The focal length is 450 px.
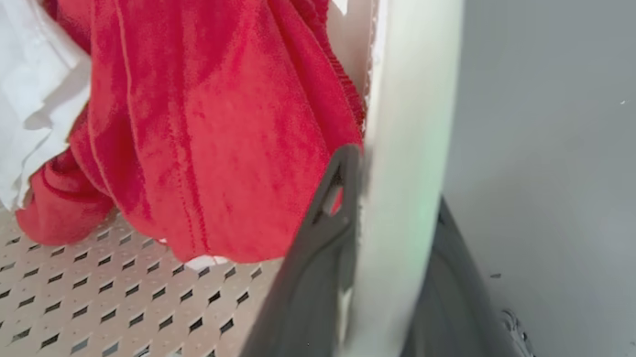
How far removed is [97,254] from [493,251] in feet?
1.151

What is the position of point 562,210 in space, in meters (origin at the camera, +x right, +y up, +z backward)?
(0.231, -0.032, -0.409)

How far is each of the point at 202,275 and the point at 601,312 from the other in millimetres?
393

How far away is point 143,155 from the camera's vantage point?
182mm

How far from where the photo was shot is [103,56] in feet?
0.564

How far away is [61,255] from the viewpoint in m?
0.241

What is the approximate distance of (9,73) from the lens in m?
0.188

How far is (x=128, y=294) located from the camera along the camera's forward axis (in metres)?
0.229

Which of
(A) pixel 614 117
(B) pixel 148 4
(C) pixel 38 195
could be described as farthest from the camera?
(A) pixel 614 117

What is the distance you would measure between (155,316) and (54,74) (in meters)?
0.112

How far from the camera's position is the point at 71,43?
0.592ft

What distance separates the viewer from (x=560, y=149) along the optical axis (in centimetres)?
39.3

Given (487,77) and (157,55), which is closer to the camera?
(157,55)

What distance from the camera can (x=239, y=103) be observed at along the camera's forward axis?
18.0cm

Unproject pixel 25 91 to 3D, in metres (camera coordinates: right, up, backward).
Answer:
(-0.115, 0.035, -0.186)

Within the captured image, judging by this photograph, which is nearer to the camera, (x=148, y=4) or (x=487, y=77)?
(x=148, y=4)

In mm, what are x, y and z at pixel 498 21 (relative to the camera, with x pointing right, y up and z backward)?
(161, 140, -377)

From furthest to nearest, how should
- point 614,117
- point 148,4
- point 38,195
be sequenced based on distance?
point 614,117 → point 38,195 → point 148,4

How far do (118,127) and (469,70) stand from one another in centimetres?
31.4

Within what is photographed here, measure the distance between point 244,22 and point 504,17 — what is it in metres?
0.289

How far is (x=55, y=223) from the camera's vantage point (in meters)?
0.227

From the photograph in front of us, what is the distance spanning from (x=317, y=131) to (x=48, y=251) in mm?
157

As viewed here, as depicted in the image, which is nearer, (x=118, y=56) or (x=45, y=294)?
(x=118, y=56)
